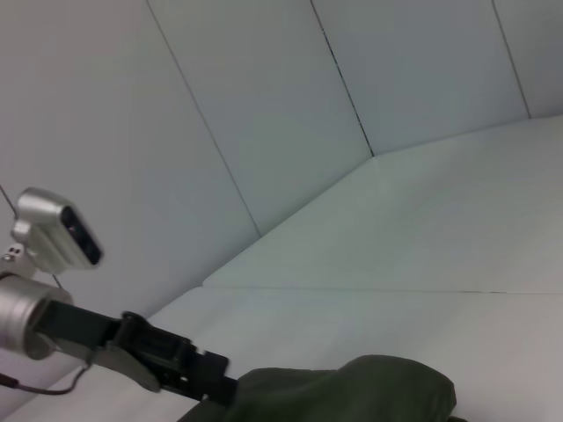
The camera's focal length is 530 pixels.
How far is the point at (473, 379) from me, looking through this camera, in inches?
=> 16.6 in
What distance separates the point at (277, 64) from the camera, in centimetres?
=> 120.0 cm
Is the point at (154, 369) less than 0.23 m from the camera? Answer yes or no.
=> No
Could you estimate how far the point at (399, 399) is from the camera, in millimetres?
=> 370 mm
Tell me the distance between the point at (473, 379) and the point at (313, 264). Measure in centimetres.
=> 41.5 cm
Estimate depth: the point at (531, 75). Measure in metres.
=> 1.002 m
